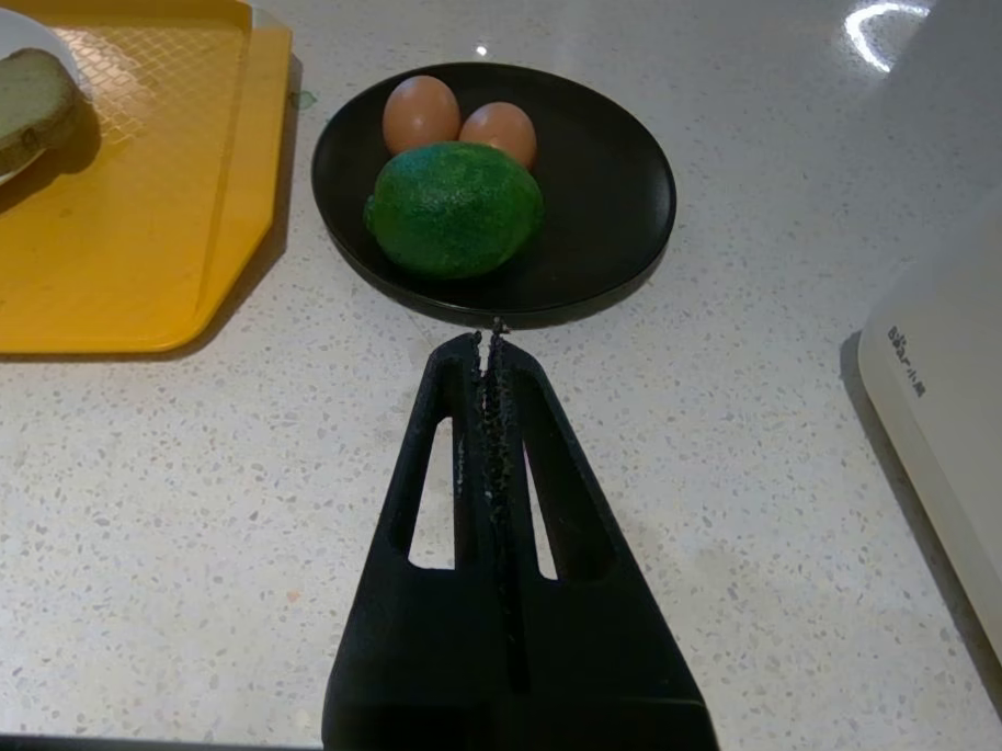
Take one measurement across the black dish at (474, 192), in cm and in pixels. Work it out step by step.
Real size ~ 19.9 cm
Opposite edges: (312, 188), (675, 199)
Size in the image = sqrt((675 - 312)**2 + (199 - 188)**2) = 363 px
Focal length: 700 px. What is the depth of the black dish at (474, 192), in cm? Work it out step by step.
Distance = focal length * real size / size in the image = 700 * 19.9 / 363 = 38.4 cm
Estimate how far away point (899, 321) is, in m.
0.30
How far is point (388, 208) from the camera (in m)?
0.32
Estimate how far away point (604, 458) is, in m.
0.32
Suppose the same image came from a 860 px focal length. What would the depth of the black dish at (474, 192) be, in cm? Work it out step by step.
Distance = focal length * real size / size in the image = 860 * 19.9 / 363 = 47.1 cm
